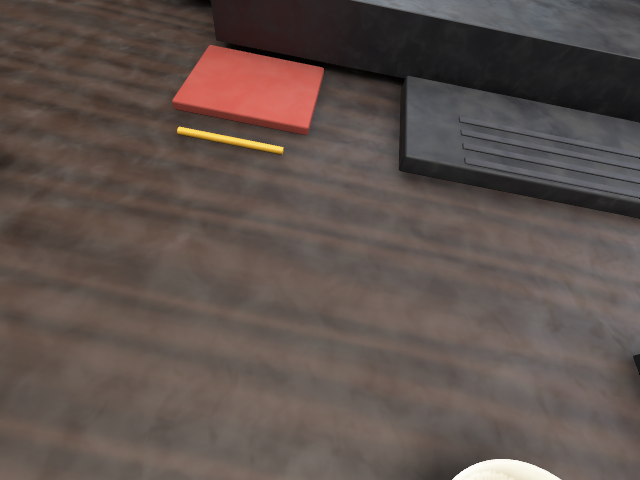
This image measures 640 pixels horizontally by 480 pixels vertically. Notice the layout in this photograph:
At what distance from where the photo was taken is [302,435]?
0.31 m

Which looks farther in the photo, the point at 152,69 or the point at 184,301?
the point at 152,69

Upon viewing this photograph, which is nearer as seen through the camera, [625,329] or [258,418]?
[258,418]

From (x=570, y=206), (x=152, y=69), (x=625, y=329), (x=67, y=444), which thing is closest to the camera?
(x=67, y=444)

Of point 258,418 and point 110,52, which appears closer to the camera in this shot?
point 258,418

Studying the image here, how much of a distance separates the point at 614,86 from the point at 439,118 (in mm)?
330

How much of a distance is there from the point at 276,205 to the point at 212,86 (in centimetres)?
25.8

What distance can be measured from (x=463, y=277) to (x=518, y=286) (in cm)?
7.3

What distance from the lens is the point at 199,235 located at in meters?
0.41

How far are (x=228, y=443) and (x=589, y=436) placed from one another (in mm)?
362

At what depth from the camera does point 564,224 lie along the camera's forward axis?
500 mm

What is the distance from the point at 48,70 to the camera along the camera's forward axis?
0.55m

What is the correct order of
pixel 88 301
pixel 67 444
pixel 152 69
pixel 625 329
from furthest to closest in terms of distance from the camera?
pixel 152 69 → pixel 625 329 → pixel 88 301 → pixel 67 444

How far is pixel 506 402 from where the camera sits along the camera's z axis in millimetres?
350

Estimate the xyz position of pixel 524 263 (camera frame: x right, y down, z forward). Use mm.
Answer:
(278, 32, 452)

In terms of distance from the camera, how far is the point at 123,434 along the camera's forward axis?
0.30 m

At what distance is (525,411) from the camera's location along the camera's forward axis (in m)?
0.35

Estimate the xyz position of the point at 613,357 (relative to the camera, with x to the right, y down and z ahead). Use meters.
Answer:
(0.346, 0.139, 0.392)

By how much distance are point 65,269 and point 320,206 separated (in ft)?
1.02

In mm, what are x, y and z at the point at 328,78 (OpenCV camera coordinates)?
(16, -309, 636)

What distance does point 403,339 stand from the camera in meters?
0.37

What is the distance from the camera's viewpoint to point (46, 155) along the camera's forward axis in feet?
1.49

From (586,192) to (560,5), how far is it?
40.1 cm
